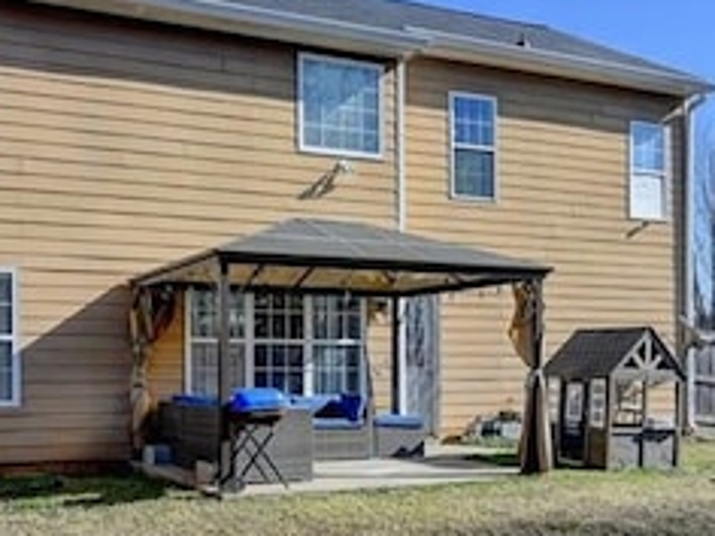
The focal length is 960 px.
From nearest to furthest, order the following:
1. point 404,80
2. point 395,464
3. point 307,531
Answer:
point 307,531, point 395,464, point 404,80

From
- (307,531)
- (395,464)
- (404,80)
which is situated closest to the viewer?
(307,531)

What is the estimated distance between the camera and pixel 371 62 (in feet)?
41.2

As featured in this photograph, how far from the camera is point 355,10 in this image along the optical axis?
44.7 feet

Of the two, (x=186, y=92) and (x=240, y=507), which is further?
(x=186, y=92)

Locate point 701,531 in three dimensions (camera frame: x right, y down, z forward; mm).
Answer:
(2523, 1972, 7324)

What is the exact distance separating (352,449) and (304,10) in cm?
558

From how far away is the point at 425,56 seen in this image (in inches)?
515

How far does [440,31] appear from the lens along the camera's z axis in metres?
13.9

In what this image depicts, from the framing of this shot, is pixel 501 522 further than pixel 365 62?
No

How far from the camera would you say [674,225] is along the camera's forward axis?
15.2 meters

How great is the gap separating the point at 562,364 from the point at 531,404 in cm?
132

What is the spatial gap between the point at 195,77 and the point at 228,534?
19.9 ft

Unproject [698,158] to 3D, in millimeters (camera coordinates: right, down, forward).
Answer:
(13618, -4276, 41429)

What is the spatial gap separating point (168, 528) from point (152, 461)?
284 centimetres

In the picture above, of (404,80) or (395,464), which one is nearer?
(395,464)

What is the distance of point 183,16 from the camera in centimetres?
1114

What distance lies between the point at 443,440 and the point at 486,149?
398cm

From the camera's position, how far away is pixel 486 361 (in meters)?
13.4

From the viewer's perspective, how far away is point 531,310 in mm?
10862

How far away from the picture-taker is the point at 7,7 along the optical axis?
10.3 m

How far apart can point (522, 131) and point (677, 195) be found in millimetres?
2916

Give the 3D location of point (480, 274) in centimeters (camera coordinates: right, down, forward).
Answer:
(126, 9, 1043)
